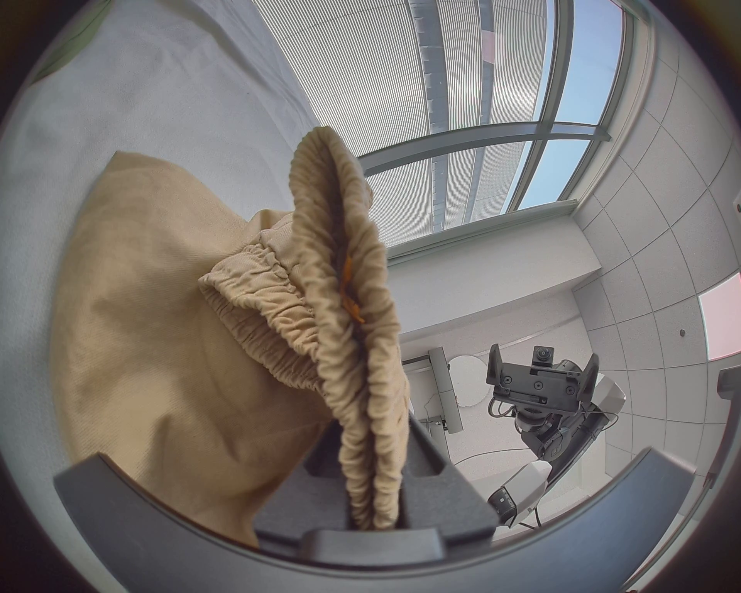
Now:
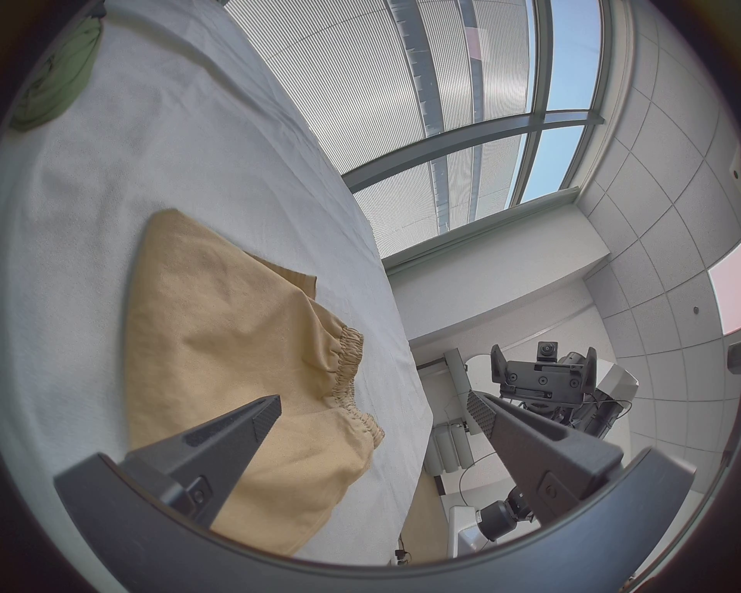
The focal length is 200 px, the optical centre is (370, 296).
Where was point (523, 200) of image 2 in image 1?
[521, 207]
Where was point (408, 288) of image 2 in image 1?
[396, 284]
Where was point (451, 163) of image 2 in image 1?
[452, 163]
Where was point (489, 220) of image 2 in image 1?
[484, 223]
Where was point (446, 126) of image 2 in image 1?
[451, 126]
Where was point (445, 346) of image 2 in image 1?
[429, 344]
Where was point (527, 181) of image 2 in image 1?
[527, 188]
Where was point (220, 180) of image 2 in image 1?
[213, 145]
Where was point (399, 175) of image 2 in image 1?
[399, 169]
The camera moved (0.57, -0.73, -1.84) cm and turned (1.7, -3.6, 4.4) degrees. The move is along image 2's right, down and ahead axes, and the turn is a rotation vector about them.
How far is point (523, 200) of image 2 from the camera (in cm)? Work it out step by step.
Match in image 1: (521, 207)
Lens distortion: too large to triangulate
Depth by eye ≈ 184.0 cm
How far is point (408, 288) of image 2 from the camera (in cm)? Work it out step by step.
Match in image 1: (396, 284)
Lens distortion: small
With the camera's turn undone = (396, 284) rotated by (-1.7, 3.6, -4.4) degrees = (408, 287)
Shift in y = 287 - 288 = -1 px, too small to triangulate
Depth by eye ≈ 206.4 cm
